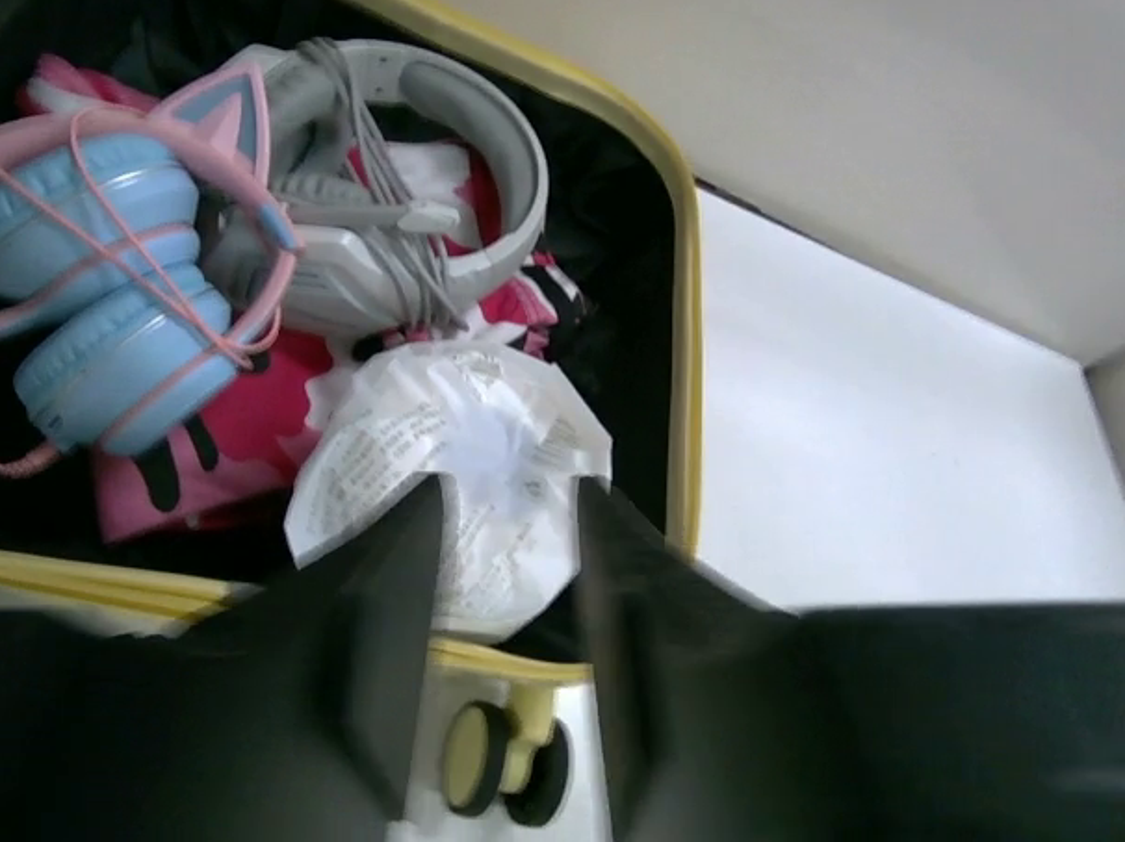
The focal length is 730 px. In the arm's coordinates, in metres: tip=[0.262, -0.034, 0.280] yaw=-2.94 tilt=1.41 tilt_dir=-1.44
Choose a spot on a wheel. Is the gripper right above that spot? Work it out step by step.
Wheel: at (479, 735)
Where the gripper would land: (308, 676)
Error right in the picture ≈ 0.083 m
Error up in the picture ≈ -0.027 m
Picture right, in the arm's axes = (cos(yaw), sin(yaw)) = (cos(-2.94), sin(-2.94)) = (-0.980, -0.200)
Picture up, in the arm's axes = (-sin(yaw), cos(yaw)) = (0.200, -0.980)
Move = error right × picture right + error up × picture up = 0.083 × (-0.980, -0.200) + (-0.027) × (0.200, -0.980) = (-0.087, 0.010) m
Goal = tip + move = (0.262, -0.034) + (-0.087, 0.010) = (0.175, -0.024) m
Distance to move = √((-0.087)² + 0.010²) = 0.088 m
Lined up (within 0.02 m)? 0.088 ≥ 0.02, so no
